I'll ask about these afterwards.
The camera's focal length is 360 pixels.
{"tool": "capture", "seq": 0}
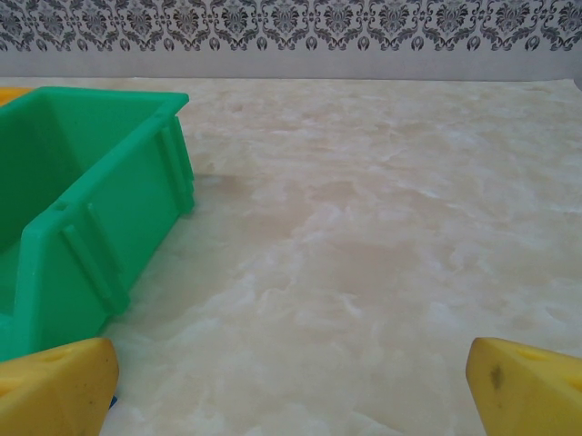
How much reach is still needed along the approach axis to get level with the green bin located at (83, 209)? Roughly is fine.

around 8 centimetres

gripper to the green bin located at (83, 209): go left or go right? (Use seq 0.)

left

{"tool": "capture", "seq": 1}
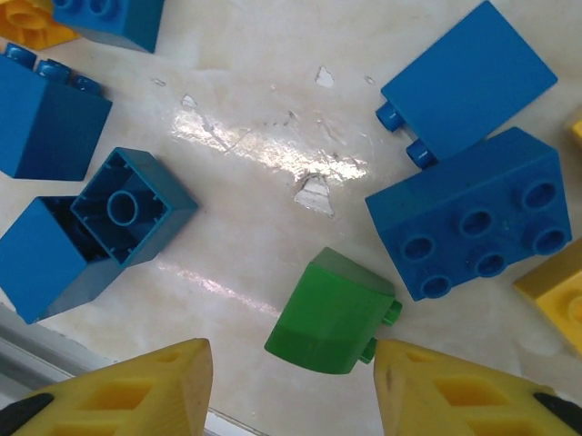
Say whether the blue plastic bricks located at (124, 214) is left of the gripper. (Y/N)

Y

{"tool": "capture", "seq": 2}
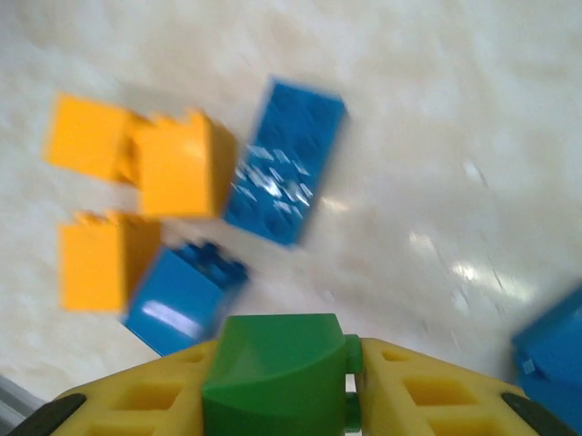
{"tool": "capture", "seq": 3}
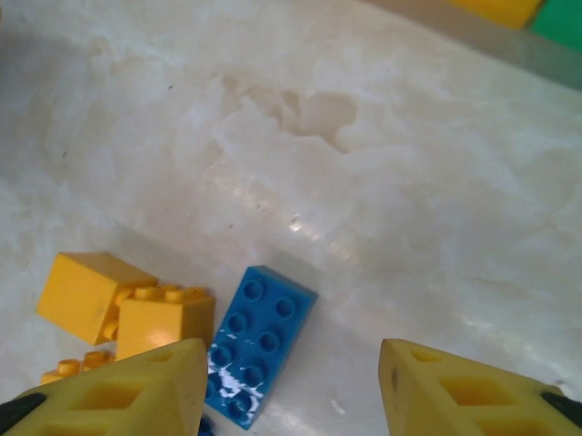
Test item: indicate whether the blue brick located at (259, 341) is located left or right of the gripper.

left

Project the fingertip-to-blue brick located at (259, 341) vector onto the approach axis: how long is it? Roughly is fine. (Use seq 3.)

around 5 centimetres

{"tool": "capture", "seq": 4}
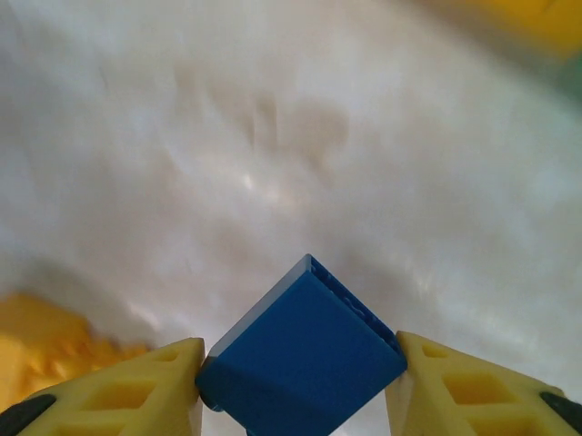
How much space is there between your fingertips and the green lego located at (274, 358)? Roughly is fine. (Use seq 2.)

around 2 centimetres

